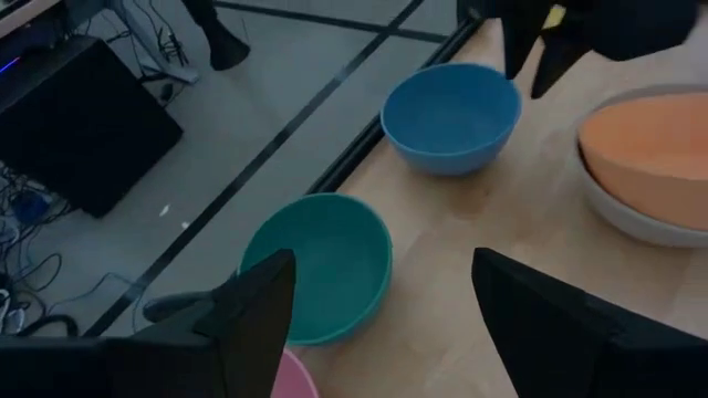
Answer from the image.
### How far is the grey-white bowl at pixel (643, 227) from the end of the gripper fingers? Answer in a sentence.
The gap from the gripper tips to the grey-white bowl at pixel (643, 227) is around 290 mm.

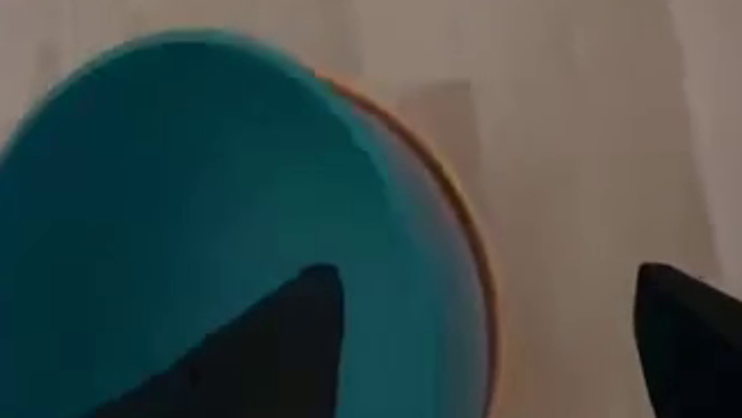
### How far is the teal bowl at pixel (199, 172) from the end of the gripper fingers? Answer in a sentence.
The gap from the gripper tips to the teal bowl at pixel (199, 172) is around 134 mm.

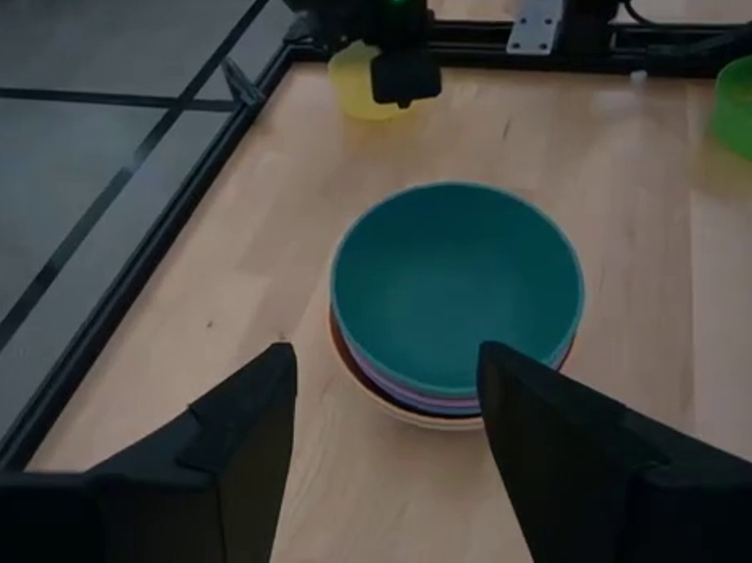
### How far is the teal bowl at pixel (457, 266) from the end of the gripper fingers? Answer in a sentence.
The gap from the gripper tips to the teal bowl at pixel (457, 266) is around 265 mm.

